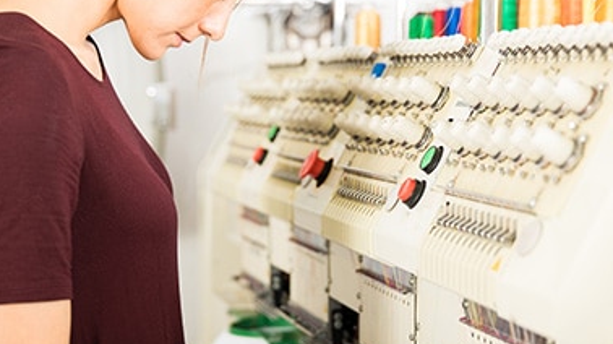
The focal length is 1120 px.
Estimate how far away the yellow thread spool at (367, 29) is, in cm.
277.5
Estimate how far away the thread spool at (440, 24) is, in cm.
228.3
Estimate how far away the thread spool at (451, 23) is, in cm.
221.9
